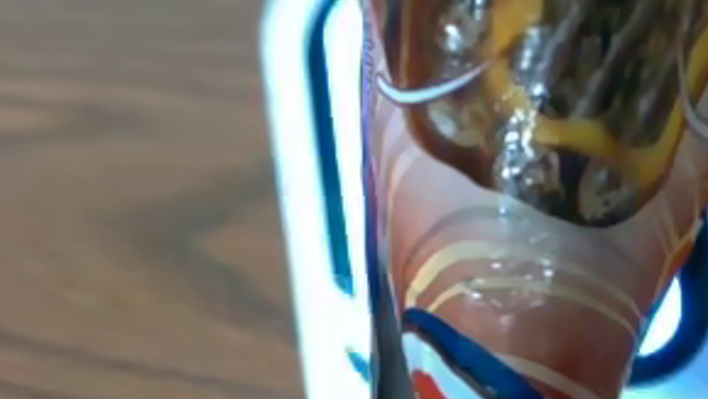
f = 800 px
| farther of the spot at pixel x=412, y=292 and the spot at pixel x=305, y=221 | the spot at pixel x=305, y=221 |
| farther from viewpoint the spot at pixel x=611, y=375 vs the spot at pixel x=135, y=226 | the spot at pixel x=135, y=226 |
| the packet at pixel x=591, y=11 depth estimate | 5.5cm |
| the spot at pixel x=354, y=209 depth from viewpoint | 15.0cm |
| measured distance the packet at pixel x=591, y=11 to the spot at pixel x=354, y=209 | 9.7cm |
